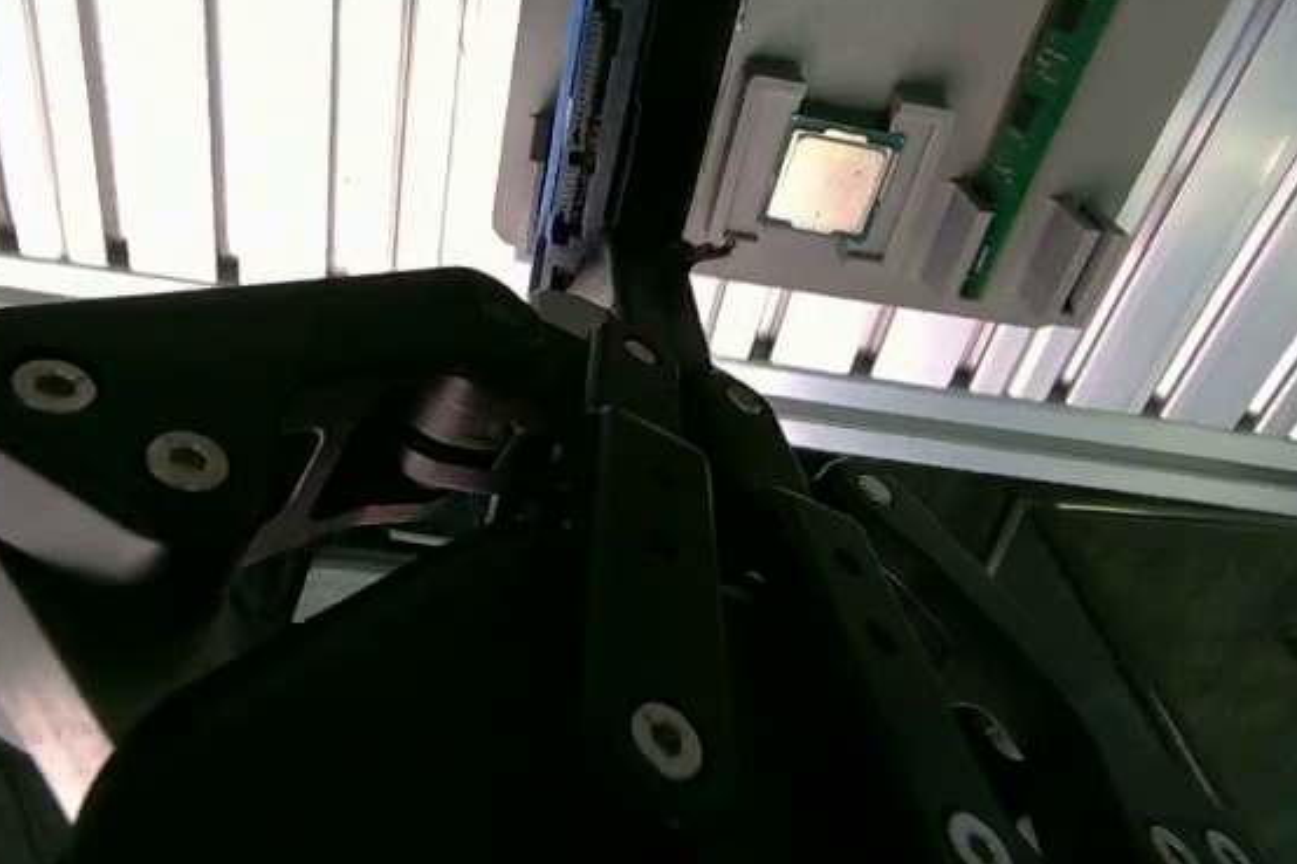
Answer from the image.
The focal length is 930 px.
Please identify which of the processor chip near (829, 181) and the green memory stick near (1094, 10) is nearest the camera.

The green memory stick

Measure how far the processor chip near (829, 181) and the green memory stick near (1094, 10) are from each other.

8.3 centimetres

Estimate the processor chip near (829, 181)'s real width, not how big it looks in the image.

3.3 centimetres

